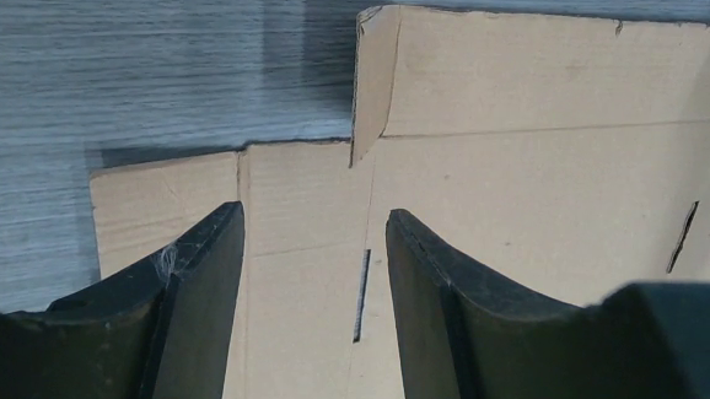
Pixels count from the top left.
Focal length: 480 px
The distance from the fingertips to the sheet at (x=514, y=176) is 0.159 m.
